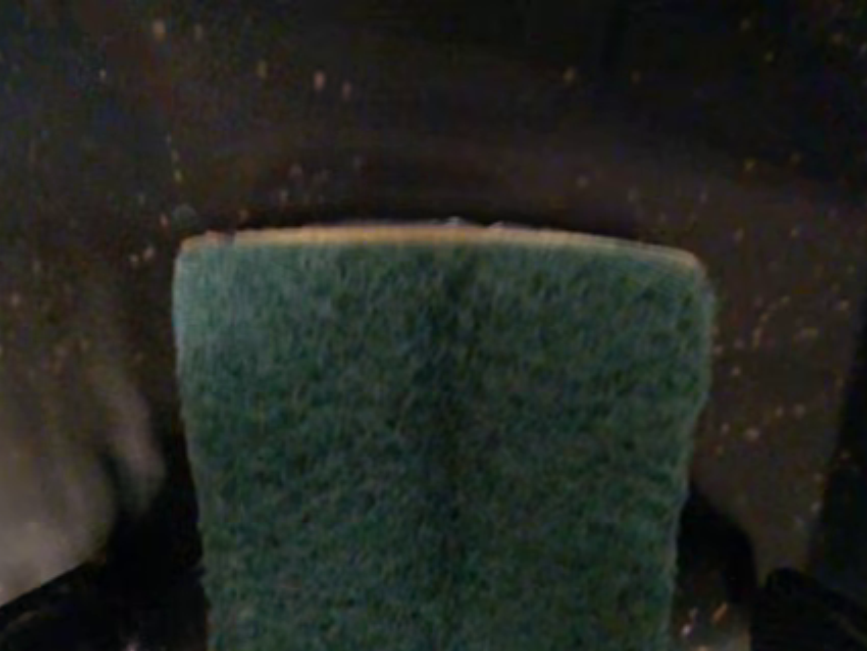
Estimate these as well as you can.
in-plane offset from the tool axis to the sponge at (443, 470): Right by 0.2 centimetres, then up by 2.5 centimetres
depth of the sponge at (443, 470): 8.1 centimetres
